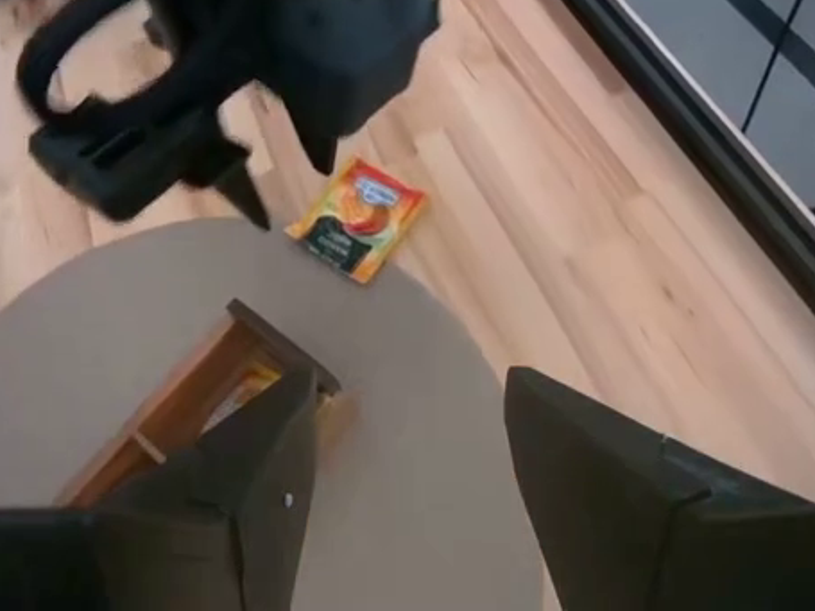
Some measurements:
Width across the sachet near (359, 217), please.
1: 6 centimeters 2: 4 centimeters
1
